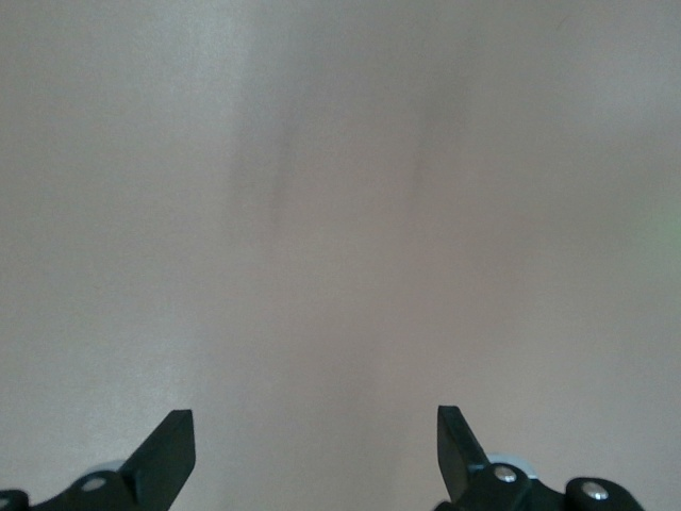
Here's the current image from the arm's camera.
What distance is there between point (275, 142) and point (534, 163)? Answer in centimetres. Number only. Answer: 20
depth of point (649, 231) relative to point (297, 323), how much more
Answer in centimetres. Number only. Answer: 7
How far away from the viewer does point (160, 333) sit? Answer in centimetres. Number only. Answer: 28
